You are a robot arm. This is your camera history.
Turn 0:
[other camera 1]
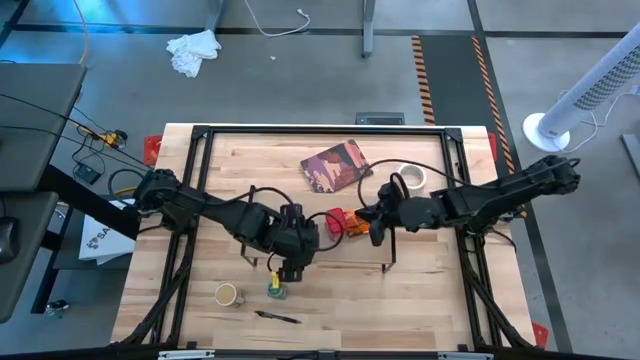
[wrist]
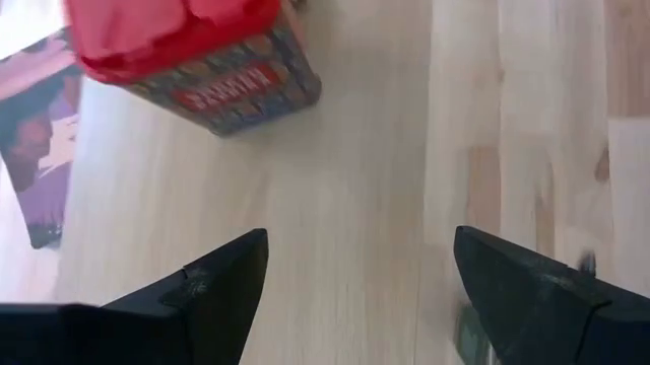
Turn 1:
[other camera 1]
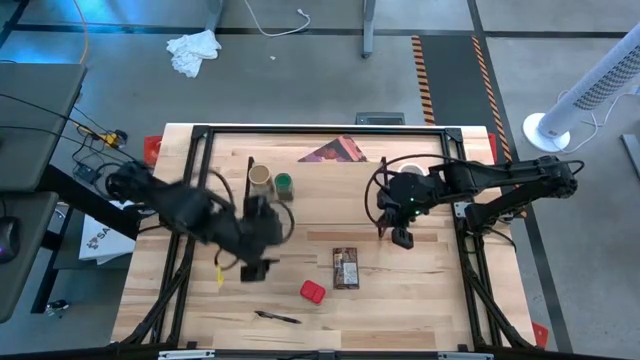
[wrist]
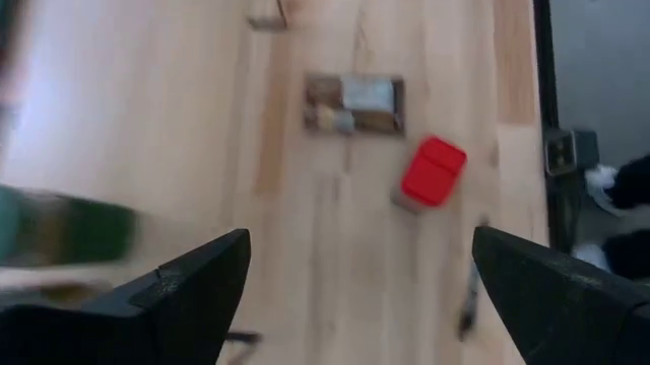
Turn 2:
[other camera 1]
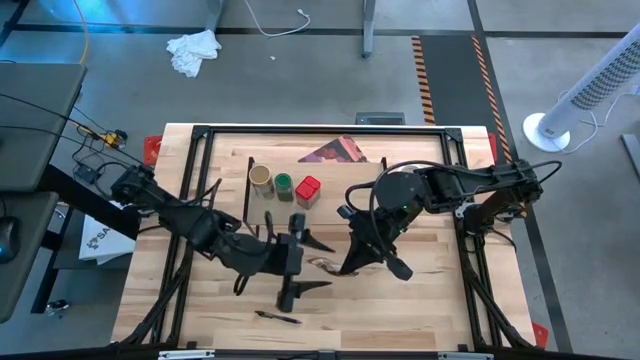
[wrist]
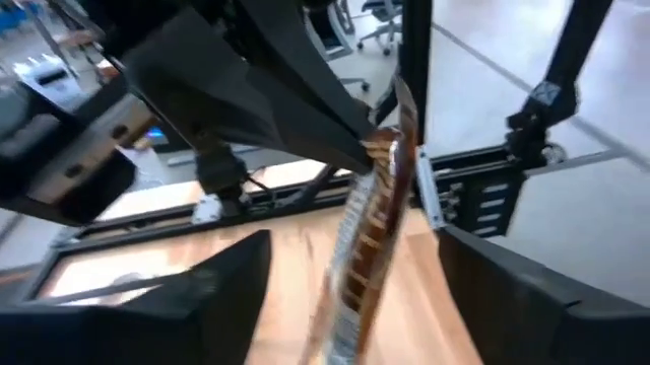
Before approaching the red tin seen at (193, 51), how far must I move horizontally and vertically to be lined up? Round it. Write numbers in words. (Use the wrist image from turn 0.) Five centimetres to the left and six centimetres up
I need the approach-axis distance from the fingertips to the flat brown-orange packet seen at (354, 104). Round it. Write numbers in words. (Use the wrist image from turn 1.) Thirty-two centimetres
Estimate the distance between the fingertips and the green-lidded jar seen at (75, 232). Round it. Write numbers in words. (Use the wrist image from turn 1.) Thirty-two centimetres
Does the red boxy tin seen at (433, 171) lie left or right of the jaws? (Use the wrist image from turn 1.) Right
